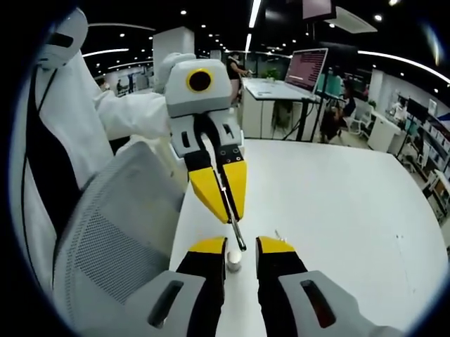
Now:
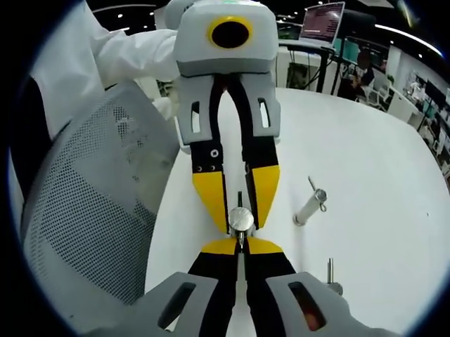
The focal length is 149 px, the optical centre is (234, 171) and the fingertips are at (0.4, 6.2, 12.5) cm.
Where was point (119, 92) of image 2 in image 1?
[134, 152]
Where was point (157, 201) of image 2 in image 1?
[169, 243]
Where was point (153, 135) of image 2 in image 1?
[162, 186]
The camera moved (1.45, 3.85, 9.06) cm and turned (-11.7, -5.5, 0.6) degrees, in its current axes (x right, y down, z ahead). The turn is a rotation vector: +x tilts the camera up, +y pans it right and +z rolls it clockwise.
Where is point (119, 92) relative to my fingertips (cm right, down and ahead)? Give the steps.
Match in image 1: (134, 152)
Lens distortion: too large to triangulate
Depth ≈ 15.8 cm
Right of the camera ≈ -18.2 cm
Down from the camera ≈ -12.6 cm
From the fingertips = (right, down, depth) − fingertips = (-18.2, -12.6, 15.8) − (0.4, 6.2, 12.5) = (-18.6, -18.8, 3.3) cm
Between the fingers? no
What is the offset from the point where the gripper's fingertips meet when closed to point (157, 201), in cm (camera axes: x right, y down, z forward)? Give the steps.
Match in image 1: (169, 243)
Lens distortion: too large to triangulate
Depth ≈ 23.4 cm
Right of the camera ≈ -13.6 cm
Down from the camera ≈ 5.2 cm
From the fingertips = (right, down, depth) − fingertips = (-13.6, 5.2, 23.4) − (0.4, 6.2, 12.5) = (-14.0, -1.0, 10.9) cm
Between the fingers? no
